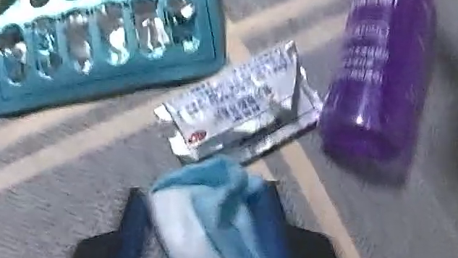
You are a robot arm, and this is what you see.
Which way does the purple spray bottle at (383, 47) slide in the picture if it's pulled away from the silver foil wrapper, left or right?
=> right
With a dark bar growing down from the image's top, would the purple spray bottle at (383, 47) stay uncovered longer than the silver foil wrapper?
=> no
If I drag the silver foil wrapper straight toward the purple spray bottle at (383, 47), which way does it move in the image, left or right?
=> right
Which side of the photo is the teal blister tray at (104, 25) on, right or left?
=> left
